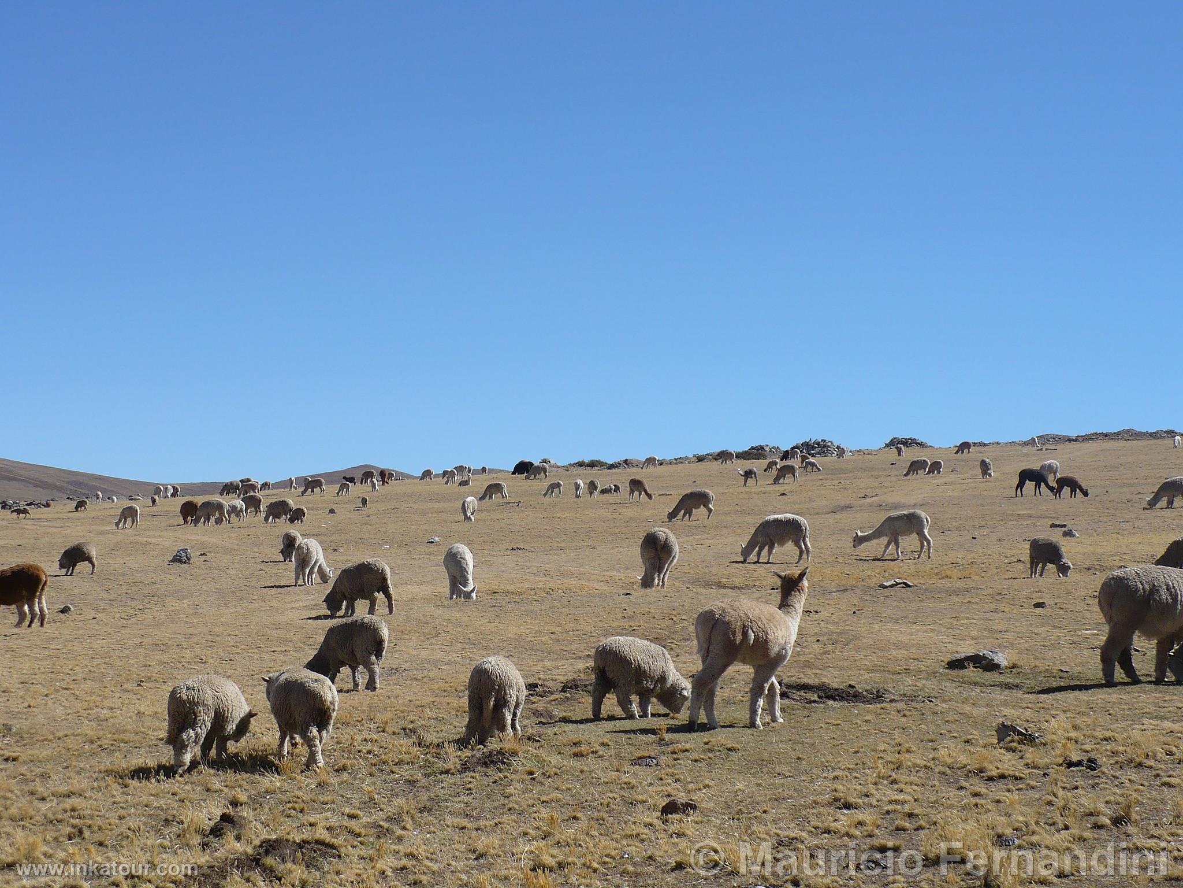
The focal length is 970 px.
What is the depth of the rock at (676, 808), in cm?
1028.1
